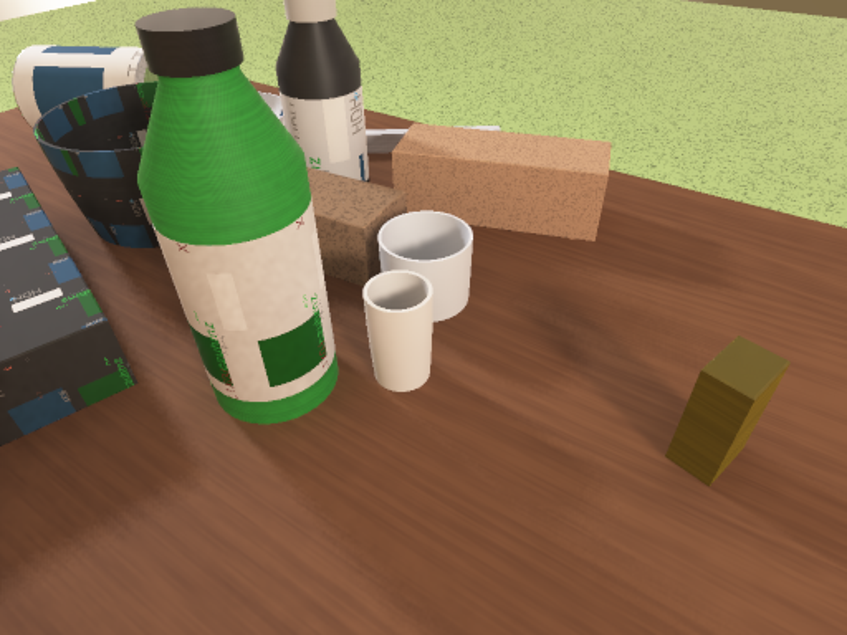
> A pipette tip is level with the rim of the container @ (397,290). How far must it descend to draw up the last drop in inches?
1.8
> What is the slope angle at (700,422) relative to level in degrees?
90
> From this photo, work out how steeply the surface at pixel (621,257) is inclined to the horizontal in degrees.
0
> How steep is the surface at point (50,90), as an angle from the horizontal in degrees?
65
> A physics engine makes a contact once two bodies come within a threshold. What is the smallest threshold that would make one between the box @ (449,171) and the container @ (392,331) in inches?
4.9
